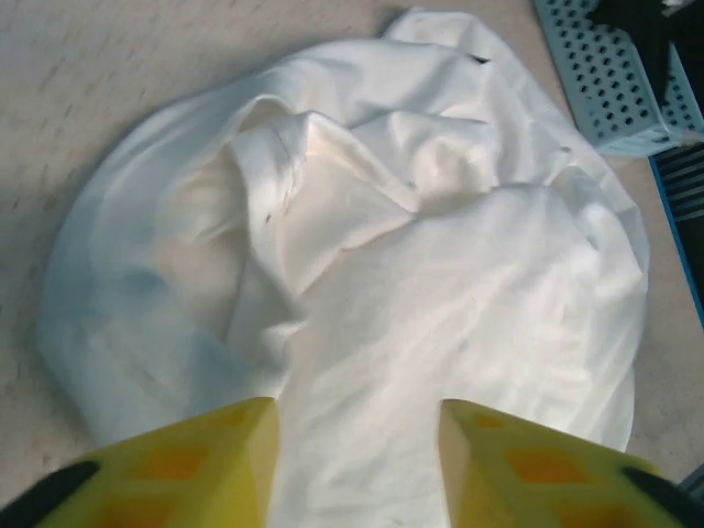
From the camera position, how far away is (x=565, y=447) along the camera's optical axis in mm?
69

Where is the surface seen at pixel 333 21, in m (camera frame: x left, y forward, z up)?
(0.013, 0.300, 0.171)

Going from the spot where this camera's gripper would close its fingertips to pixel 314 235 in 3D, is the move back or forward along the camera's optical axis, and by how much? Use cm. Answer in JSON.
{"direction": "forward", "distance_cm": 10.5}

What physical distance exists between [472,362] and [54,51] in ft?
0.789

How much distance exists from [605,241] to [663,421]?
275 mm

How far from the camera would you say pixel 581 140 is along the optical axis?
37.5 cm

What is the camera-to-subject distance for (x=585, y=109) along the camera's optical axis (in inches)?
19.94

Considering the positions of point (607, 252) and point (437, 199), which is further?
point (607, 252)

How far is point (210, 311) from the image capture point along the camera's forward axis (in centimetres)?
18.5

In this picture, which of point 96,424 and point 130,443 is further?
point 96,424

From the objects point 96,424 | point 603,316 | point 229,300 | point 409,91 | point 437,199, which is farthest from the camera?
point 603,316

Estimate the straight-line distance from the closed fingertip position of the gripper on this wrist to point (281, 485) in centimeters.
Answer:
10.0

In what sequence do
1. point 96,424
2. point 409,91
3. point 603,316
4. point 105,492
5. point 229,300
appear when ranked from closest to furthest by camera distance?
point 105,492 → point 96,424 → point 229,300 → point 409,91 → point 603,316

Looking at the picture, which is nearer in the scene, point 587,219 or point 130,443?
point 130,443

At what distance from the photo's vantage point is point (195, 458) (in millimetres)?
70

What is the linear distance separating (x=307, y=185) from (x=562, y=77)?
0.466 meters

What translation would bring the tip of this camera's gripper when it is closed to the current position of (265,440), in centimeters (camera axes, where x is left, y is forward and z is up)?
(1.8, -1.0, 0.0)

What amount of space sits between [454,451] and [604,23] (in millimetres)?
539

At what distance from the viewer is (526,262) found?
0.247 m

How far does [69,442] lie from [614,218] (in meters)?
0.345

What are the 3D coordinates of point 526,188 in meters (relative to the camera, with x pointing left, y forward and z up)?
(-0.113, 0.276, 0.048)

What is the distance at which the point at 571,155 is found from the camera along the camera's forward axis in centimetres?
35.3

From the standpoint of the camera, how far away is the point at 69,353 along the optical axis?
0.156 metres

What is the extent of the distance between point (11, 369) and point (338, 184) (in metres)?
0.148

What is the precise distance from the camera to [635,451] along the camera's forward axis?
15.47 inches

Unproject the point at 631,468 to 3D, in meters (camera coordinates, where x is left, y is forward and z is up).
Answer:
(-0.042, 0.063, -0.031)

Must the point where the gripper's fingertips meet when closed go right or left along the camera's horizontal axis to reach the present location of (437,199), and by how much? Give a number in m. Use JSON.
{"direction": "right", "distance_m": 0.047}
